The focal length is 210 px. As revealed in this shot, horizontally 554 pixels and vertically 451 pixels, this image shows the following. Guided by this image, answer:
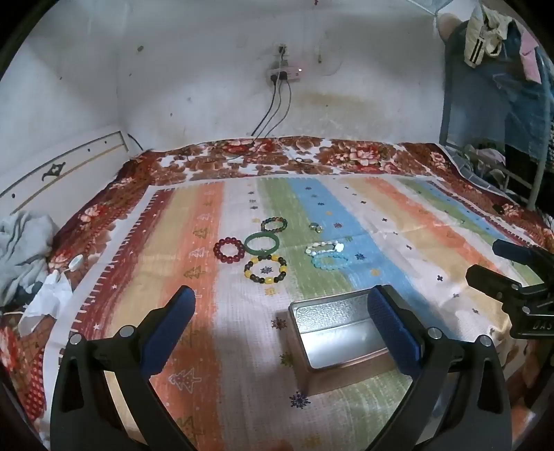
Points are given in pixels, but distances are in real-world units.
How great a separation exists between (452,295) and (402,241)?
18.7 cm

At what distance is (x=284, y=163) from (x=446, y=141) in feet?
4.201

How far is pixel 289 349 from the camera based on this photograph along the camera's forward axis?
24.0 cm

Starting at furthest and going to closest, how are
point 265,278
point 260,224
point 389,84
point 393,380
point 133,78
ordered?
point 389,84, point 133,78, point 260,224, point 265,278, point 393,380

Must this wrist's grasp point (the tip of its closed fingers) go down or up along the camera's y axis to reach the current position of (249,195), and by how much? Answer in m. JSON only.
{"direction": "up", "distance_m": 0.138}

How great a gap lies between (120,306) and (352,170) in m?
0.961

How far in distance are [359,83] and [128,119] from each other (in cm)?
139.3

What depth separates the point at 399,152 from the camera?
103.3 centimetres

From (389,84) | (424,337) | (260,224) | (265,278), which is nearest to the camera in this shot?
(424,337)

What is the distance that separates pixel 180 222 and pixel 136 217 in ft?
0.576

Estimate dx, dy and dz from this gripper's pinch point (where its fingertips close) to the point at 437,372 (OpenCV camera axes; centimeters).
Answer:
(5.0, 1.1, -8.8)

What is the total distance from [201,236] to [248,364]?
0.314m

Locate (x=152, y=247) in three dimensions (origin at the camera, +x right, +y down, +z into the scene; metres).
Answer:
(-0.289, 0.044, 0.416)

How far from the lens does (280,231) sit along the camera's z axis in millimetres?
484

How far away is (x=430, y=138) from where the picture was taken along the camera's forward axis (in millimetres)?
1165

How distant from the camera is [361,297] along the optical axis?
25.3 centimetres

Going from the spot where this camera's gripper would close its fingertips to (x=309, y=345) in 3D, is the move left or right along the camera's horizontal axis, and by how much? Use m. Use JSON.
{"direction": "right", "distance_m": 0.038}

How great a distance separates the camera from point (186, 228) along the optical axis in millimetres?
487

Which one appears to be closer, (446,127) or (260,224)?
(260,224)

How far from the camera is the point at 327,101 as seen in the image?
3.371 feet

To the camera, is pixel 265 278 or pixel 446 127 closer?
pixel 265 278

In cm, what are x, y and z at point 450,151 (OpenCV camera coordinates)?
(118.4, -53.8, 105.5)

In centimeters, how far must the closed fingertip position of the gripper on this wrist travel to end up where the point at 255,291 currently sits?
21.0

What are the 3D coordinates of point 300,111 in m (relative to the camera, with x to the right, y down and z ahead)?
(0.110, -0.650, 1.051)

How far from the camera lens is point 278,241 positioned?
451 mm

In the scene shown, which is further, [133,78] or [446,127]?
[446,127]

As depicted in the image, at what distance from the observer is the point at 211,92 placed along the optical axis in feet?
3.083
